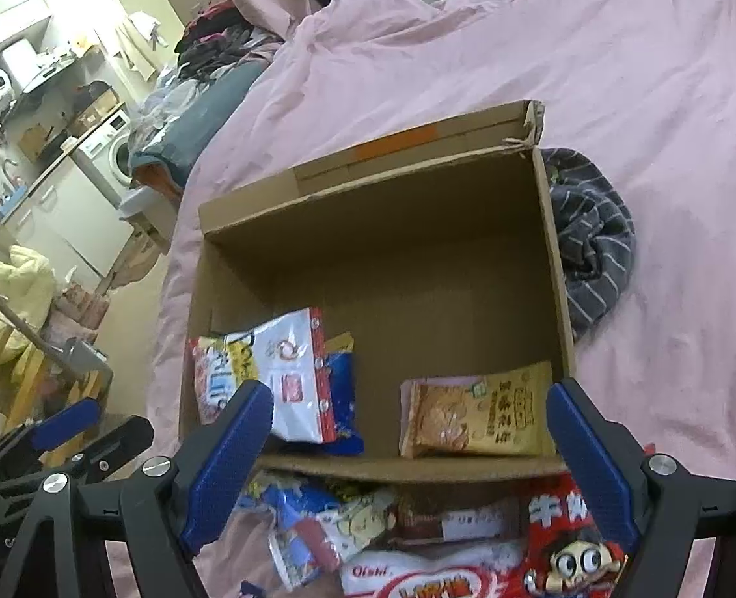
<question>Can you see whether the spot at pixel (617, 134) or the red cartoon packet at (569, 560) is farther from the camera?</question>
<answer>the spot at pixel (617, 134)</answer>
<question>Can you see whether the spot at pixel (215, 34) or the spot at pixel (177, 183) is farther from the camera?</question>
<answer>the spot at pixel (215, 34)</answer>
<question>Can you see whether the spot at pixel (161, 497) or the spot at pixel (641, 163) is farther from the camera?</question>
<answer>the spot at pixel (641, 163)</answer>
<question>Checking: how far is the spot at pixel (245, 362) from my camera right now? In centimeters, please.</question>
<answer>26.1 centimeters</answer>
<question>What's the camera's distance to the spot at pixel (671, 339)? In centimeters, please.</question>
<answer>22.7 centimeters</answer>
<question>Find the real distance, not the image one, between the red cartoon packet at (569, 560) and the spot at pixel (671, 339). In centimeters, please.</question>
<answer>17.4 centimeters</answer>
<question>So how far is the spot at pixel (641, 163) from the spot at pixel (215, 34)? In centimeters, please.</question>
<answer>100.1 centimeters</answer>
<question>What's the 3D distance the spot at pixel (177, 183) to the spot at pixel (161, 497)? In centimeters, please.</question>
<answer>58.6 centimeters</answer>
